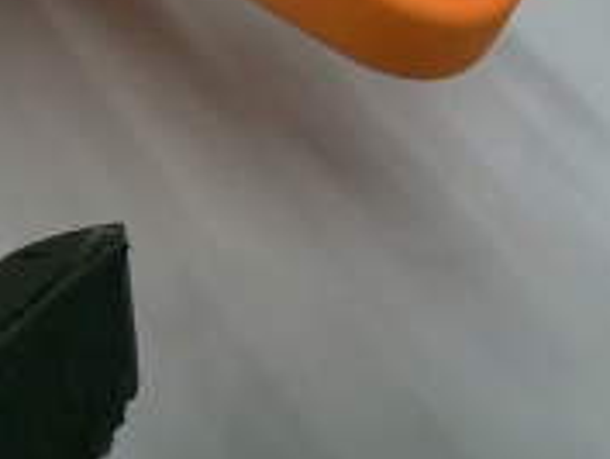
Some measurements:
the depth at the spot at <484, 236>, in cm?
16 cm.
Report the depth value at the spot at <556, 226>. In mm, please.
162 mm.
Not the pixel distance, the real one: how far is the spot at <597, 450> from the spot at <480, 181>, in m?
0.06 m.
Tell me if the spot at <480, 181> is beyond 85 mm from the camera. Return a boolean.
True
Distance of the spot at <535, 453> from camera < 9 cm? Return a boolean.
False
